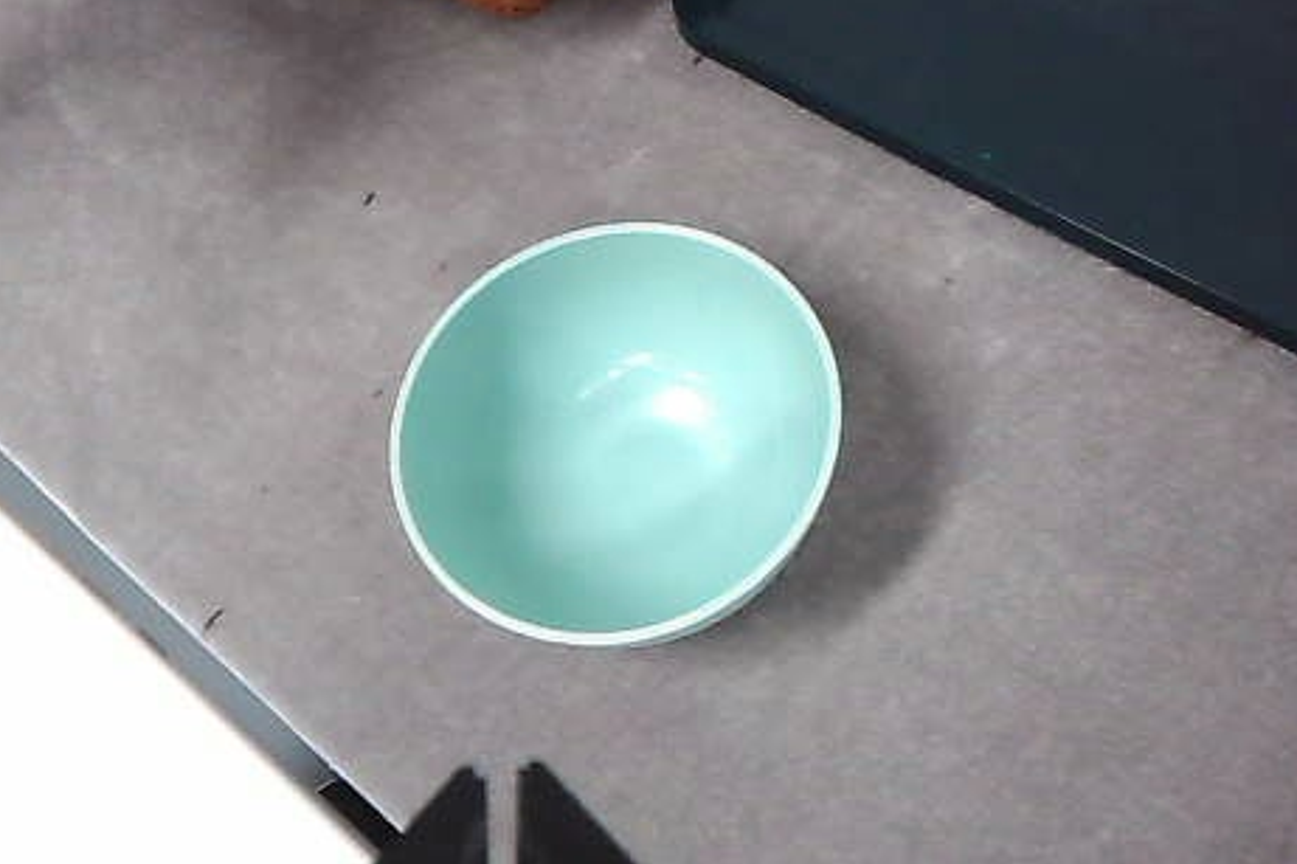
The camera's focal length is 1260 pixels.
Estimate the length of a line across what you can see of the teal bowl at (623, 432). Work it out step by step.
Physical size: about 12.0 cm
Edge pixels: (389, 434), (842, 434)
Size in pixels = 842 - 389 = 453 px
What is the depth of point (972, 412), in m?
0.360
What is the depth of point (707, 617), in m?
0.315
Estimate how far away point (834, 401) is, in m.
0.314
